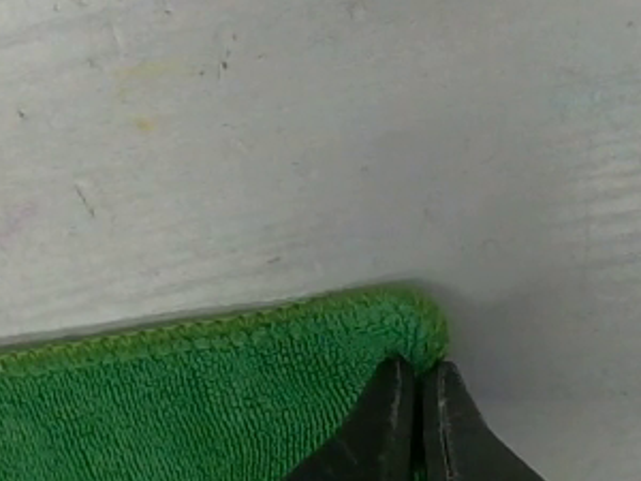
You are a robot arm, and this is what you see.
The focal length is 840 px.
Tell which is farther away: pixel [620, 80] or the green towel at pixel [50, 439]. My answer is the green towel at pixel [50, 439].
Please verify whether the lens is less than 7.3 centimetres from pixel [37, 95]. Write 1 for yes and 0 for no. 0
the depth at pixel [77, 477]? Looks like 16.8 centimetres.
What's the camera depth reading for pixel [201, 402]? Around 15.7 centimetres.
Say the depth of pixel [182, 249]. Looks like 14.8 centimetres.
